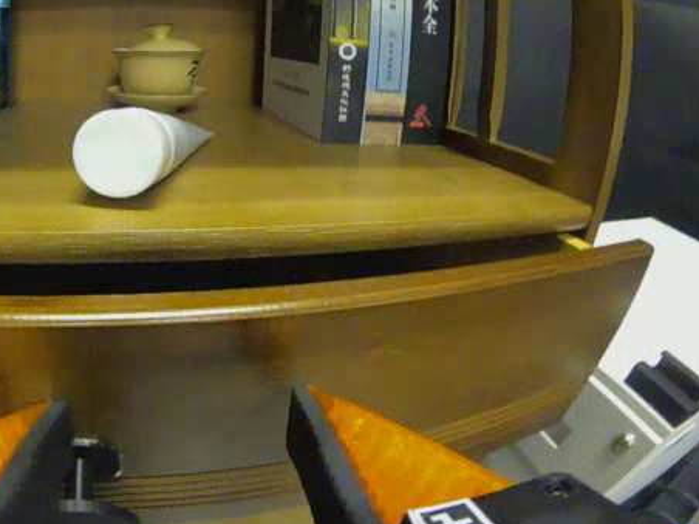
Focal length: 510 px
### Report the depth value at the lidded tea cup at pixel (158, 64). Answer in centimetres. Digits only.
37.2

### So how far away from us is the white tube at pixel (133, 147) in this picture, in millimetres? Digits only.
180

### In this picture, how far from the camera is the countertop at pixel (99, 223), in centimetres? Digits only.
16.8

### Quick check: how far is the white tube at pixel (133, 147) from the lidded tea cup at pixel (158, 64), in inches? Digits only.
9.8

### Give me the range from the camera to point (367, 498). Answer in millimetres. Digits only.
97

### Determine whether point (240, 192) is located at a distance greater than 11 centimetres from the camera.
Yes.

